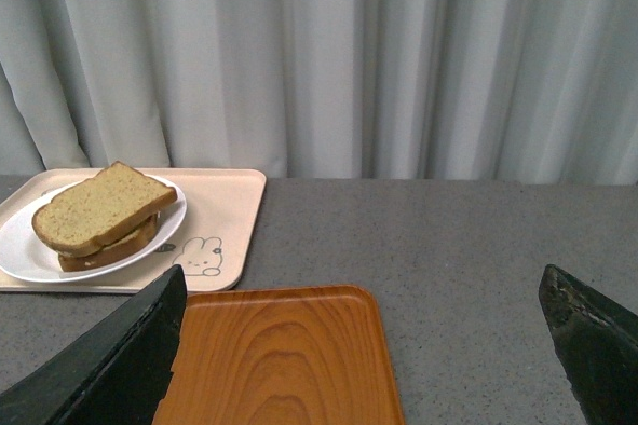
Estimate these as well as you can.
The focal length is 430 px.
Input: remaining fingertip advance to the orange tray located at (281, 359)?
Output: Moving straight along its axis, the tool tip reaches the level of the orange tray located at (281, 359) after 189mm.
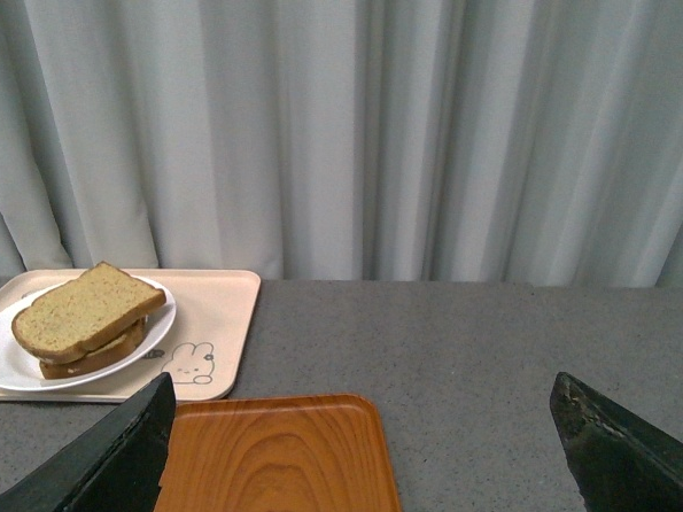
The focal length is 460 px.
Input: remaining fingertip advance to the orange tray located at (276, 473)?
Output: Moving straight along its axis, the tool tip reaches the level of the orange tray located at (276, 473) after 189mm.
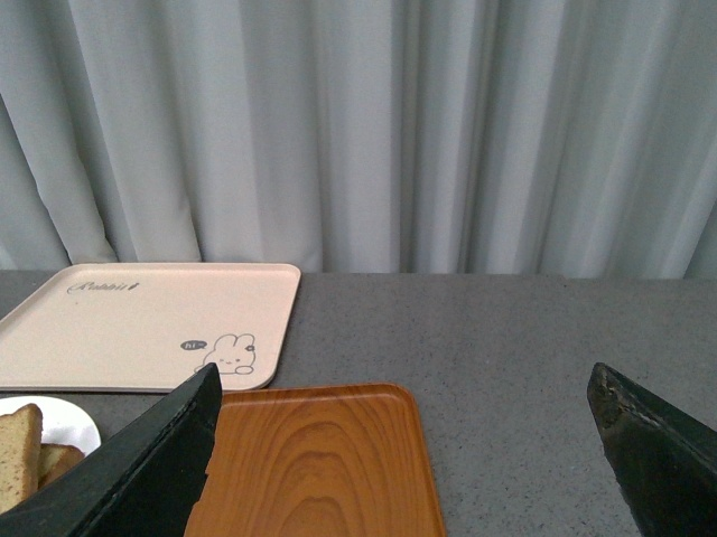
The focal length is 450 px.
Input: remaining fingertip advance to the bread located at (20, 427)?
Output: Moving straight along its axis, the tool tip reaches the level of the bread located at (20, 427) after 174mm.
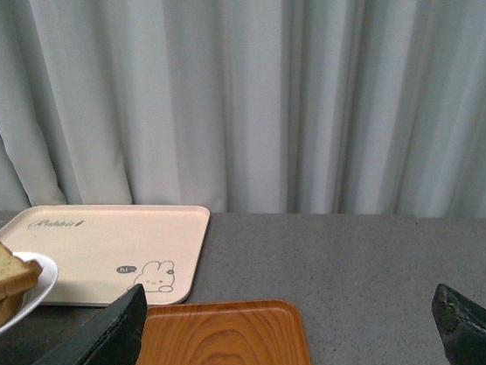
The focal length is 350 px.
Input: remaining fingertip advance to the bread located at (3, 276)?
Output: Moving straight along its axis, the tool tip reaches the level of the bread located at (3, 276) after 201mm.
